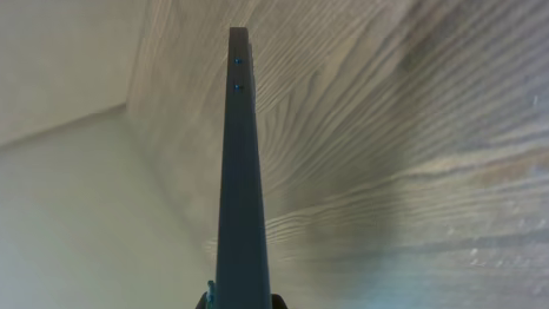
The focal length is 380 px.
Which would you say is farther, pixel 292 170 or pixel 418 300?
pixel 292 170

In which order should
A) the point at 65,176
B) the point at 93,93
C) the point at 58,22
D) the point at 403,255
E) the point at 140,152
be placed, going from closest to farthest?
the point at 403,255
the point at 58,22
the point at 93,93
the point at 65,176
the point at 140,152

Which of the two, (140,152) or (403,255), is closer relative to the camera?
(403,255)

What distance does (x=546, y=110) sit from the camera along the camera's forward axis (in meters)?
0.238

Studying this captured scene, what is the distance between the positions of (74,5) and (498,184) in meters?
0.524

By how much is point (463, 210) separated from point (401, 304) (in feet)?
0.541

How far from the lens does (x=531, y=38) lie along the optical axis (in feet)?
0.753

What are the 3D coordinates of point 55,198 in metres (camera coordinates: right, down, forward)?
(-0.492, 0.099, 0.828)

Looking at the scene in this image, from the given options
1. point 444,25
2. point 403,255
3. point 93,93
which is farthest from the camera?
point 93,93

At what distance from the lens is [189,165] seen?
74.0 cm

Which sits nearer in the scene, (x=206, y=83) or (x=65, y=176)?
(x=206, y=83)

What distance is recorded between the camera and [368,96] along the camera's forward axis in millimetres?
336

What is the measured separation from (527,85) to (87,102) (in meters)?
0.780

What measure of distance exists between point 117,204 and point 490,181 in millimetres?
799

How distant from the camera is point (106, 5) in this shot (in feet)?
1.752

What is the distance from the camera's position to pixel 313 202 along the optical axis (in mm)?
467

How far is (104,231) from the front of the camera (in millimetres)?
853

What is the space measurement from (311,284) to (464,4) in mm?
432

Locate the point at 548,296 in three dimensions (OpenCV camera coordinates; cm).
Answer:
(20.2, 10.5, 28.6)

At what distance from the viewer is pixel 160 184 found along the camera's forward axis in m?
0.924

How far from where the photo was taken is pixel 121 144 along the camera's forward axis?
91.6 centimetres

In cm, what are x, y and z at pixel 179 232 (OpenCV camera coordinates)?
(-23.2, 19.2, 91.7)

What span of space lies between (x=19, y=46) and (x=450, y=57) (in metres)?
0.536
